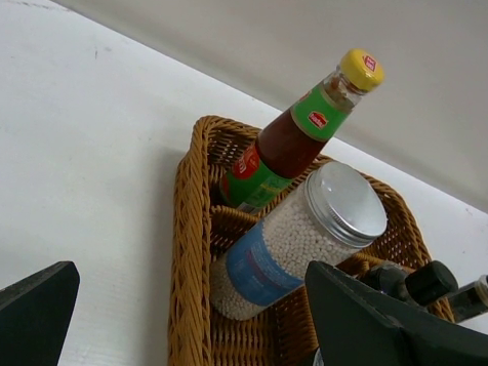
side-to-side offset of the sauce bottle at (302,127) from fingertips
3.3 in right
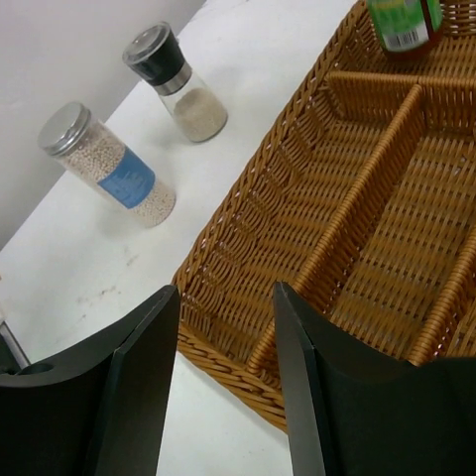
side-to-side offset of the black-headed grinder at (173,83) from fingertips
2.6 in left
